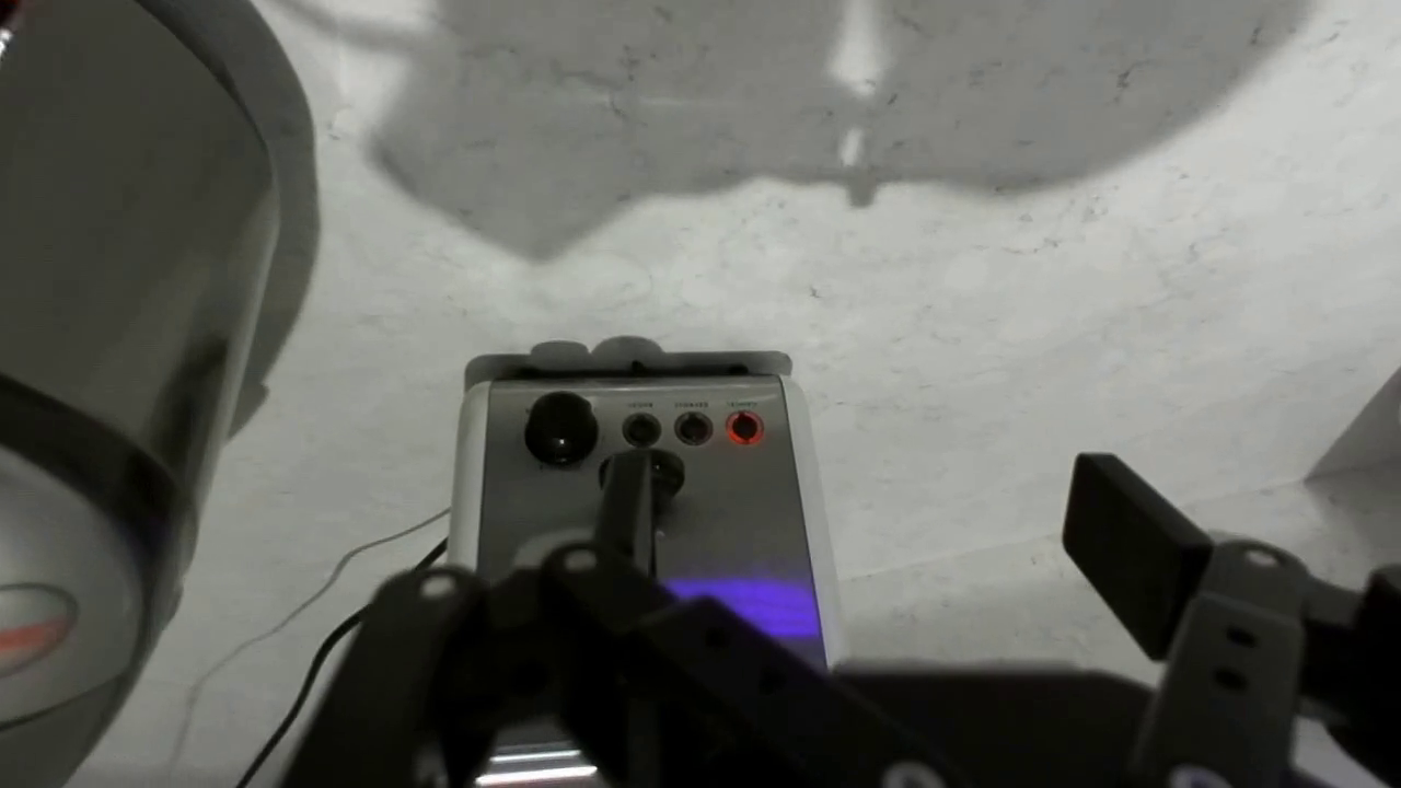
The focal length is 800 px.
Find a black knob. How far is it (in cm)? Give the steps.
Location: (562, 428)
Edges: (524, 430), (598, 430)
Apparent size = 598 − 524 = 74 px
True size ≈ 3.0 cm
Distance = focal length × true size / apparent size = 800 × 3.0 / 74 = 32.4 cm
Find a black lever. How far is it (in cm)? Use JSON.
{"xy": [668, 473], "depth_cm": 32.7}
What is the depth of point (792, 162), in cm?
28.8
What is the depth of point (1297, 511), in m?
0.57
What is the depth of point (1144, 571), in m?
0.14
